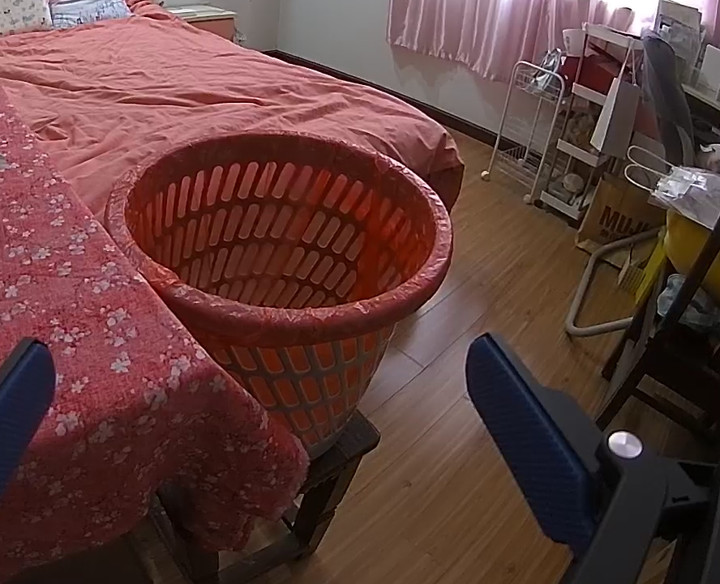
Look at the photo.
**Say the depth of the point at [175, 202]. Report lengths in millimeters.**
448

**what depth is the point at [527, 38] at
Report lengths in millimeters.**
2069

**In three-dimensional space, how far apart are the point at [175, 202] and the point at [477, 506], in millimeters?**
879

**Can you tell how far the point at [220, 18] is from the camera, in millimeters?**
2359

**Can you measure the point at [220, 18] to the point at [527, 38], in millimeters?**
1648

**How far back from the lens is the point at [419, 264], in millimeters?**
418

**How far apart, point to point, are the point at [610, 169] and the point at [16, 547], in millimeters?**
2088

